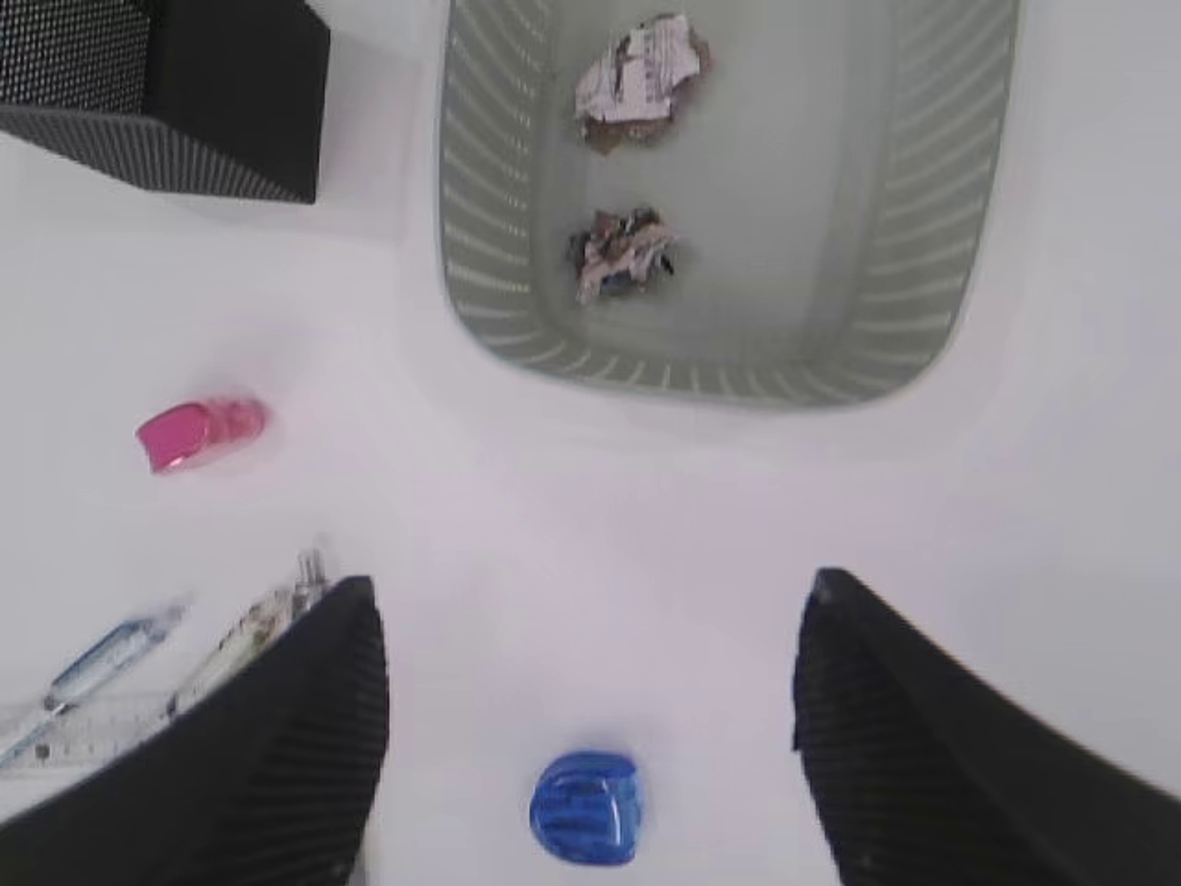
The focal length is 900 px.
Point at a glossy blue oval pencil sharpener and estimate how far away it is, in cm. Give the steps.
Pixel: (587, 803)
Edge pixels: (530, 808), (641, 808)
Size in pixels = 641 - 530 = 111 px
Actual size ≈ 4.0 cm
Distance = focal length · actual size / size in pixels = 900 · 4.0 / 111 = 32.4 cm
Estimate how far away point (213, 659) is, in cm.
35.3
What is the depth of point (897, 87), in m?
0.33
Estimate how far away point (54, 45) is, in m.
0.27
